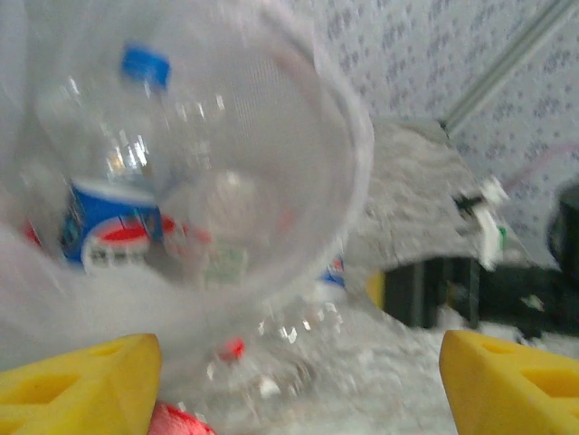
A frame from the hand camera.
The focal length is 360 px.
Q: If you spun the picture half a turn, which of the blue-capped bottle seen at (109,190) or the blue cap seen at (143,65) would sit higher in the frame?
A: the blue-capped bottle
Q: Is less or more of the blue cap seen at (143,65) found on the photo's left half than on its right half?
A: more
